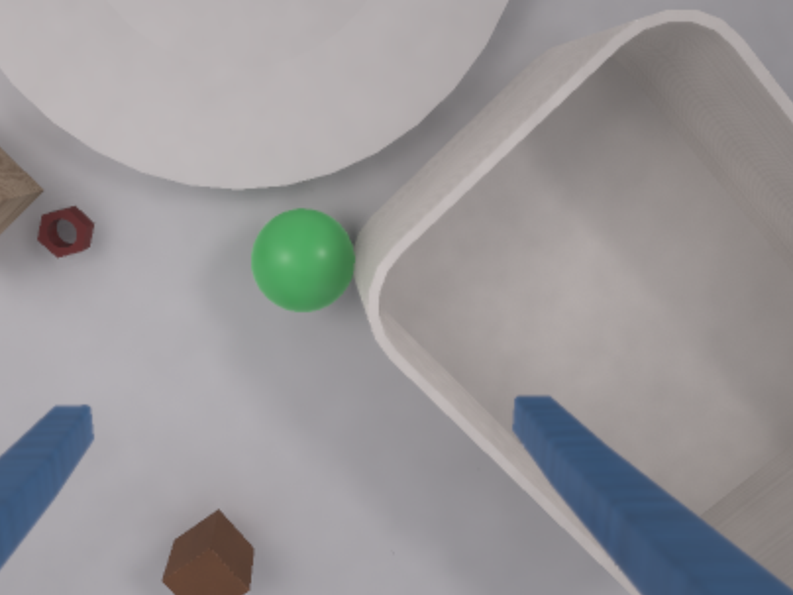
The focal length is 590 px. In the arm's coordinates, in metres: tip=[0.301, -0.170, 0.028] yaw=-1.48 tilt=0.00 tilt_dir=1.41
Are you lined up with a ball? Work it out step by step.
Ball: pixel (303, 260)
Spot straight below the gripper: (303, 296)
Offset right in the picture ≈ 0.000 m
Offset up in the picture ≈ 0.015 m
Picture right, in the arm's axes = (cos(yaw), sin(yaw)) = (cos(-1.48), sin(-1.48)) = (0.091, -0.996)
Picture up, in the arm's axes = (-sin(yaw), cos(yaw)) = (0.996, 0.091)
Move = offset right × picture right + offset up × picture up = 0.000 × (0.091, -0.996) + 0.015 × (0.996, 0.091) = (0.015, 0.001) m
New position = tip + move = (0.301, -0.170) + (0.015, 0.001) = (0.316, -0.169) m
Distance to move = √(0.015² + 0.001²) = 0.015 m
Lined up (within 0.02 m)? 0.015 < 0.02, so yes
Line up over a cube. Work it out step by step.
Cube: pixel (209, 566)
Spot straight below the gripper: (303, 296)
Offset right in the picture ≈ -0.044 m
Offset up in the picture ≈ -0.129 m
Picture right, in the arm's axes = (cos(yaw), sin(yaw)) = (cos(-1.48), sin(-1.48)) = (0.091, -0.996)
Picture up, in the arm's axes = (-sin(yaw), cos(yaw)) = (0.996, 0.091)
Move = offset right × picture right + offset up × picture up = -0.044 × (0.091, -0.996) + (-0.129) × (0.996, 0.091) = (-0.132, 0.032) m
New position = tip + move = (0.301, -0.170) + (-0.132, 0.032) = (0.169, -0.138) m
Distance to move = √((-0.132)² + 0.032²) = 0.136 m
Lined up already (within 0.02 m)? 0.136 ≥ 0.02, so no
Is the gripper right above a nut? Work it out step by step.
Nut: pixel (55, 242)
Spot straight below the gripper: (303, 296)
Offset right in the picture ≈ -0.106 m
Offset up in the picture ≈ 0.017 m
Picture right, in the arm's axes = (cos(yaw), sin(yaw)) = (cos(-1.48), sin(-1.48)) = (0.091, -0.996)
Picture up, in the arm's axes = (-sin(yaw), cos(yaw)) = (0.996, 0.091)
Move = offset right × picture right + offset up × picture up = -0.106 × (0.091, -0.996) + 0.017 × (0.996, 0.091) = (0.007, 0.107) m
New position = tip + move = (0.301, -0.170) + (0.007, 0.107) = (0.308, -0.063) m
Distance to move = √(0.007² + 0.107²) = 0.107 m
Lined up (within 0.02 m)? 0.107 ≥ 0.02, so no
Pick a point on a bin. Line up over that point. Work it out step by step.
Bin: pixel (625, 277)
Spot straight below the gripper: (303, 296)
Offset right in the picture ≈ 0.146 m
Offset up in the picture ≈ -0.004 m
Picture right, in the arm's axes = (cos(yaw), sin(yaw)) = (cos(-1.48), sin(-1.48)) = (0.091, -0.996)
Picture up, in the arm's axes = (-sin(yaw), cos(yaw)) = (0.996, 0.091)
Move = offset right × picture right + offset up × picture up = 0.146 × (0.091, -0.996) + (-0.004) × (0.996, 0.091) = (0.009, -0.146) m
New position = tip + move = (0.301, -0.170) + (0.009, -0.146) = (0.310, -0.316) m
Distance to move = √(0.009² + (-0.146)²) = 0.146 m
Lined up already (within 0.02 m)? 0.146 ≥ 0.02, so no
